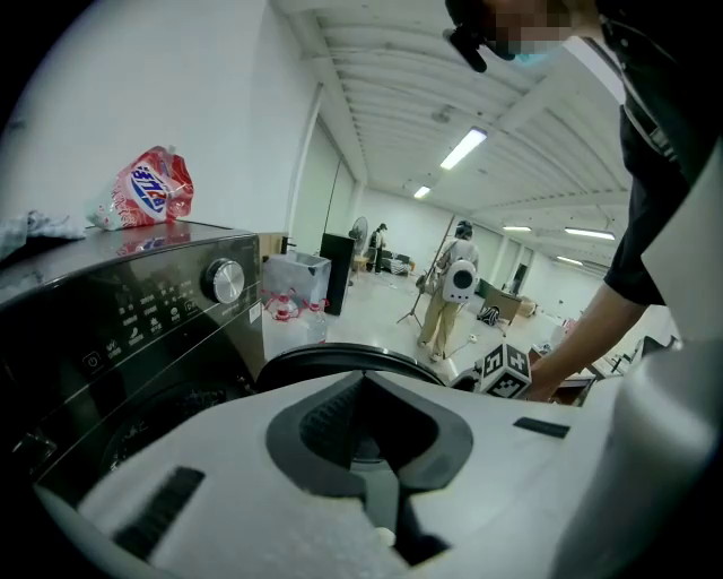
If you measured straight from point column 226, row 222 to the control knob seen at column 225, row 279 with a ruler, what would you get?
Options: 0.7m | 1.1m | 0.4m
1.1m
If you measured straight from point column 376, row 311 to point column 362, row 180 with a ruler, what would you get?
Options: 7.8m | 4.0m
4.0m
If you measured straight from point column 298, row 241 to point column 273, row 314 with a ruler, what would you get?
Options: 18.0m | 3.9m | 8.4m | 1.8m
1.8m
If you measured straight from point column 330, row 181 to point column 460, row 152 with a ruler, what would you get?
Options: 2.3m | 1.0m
2.3m
